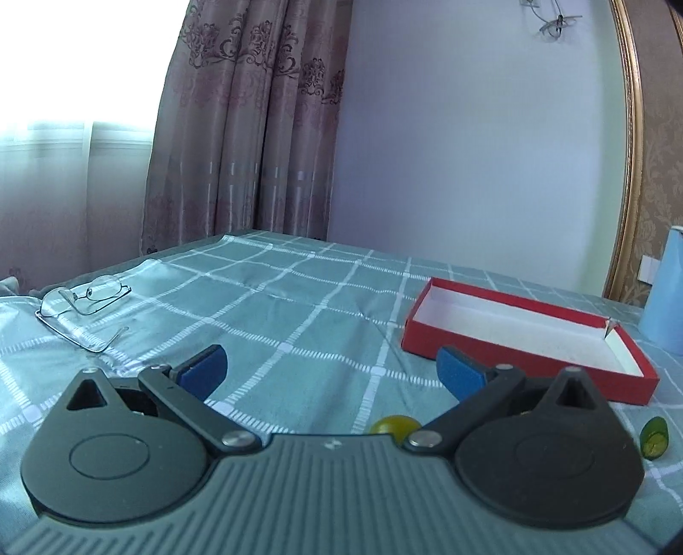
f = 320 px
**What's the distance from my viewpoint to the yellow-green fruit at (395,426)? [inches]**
~6.6 inches

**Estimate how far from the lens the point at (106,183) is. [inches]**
~27.4 inches

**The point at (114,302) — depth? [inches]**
~12.0 inches

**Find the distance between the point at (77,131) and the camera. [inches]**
~22.4 inches

